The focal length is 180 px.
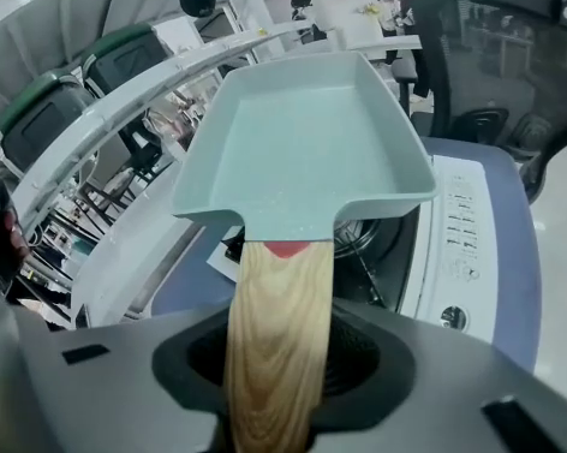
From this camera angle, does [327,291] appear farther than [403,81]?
No

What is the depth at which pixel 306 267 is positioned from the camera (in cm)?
8.5

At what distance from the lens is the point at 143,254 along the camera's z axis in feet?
1.58

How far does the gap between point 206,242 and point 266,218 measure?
0.34 meters

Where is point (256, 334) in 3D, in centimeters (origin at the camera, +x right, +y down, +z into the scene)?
(-1.2, 4.7, 7.4)

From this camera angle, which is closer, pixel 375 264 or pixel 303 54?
pixel 375 264

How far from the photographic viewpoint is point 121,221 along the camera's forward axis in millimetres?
748

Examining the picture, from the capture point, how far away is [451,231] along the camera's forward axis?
0.14 m

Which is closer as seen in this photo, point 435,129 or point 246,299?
point 246,299

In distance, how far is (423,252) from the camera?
0.482 feet

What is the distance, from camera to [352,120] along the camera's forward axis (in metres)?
0.15

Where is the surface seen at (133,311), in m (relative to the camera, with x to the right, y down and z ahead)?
(-0.879, 0.522, 0.860)

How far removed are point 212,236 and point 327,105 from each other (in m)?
0.35

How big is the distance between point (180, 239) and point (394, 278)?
0.57 meters

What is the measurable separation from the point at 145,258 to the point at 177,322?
539 millimetres

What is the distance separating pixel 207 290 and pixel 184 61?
608mm

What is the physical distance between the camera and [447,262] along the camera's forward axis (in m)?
0.13

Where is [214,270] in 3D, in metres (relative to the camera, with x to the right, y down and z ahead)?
(-0.134, 0.088, 0.339)

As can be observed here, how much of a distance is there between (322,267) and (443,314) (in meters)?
0.13

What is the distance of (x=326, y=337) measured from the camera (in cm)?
7.0

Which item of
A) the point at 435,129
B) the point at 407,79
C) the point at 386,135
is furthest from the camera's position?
the point at 407,79

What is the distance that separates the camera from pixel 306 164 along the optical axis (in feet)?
0.48

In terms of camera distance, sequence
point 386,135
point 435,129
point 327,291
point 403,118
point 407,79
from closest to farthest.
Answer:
point 327,291, point 403,118, point 386,135, point 435,129, point 407,79
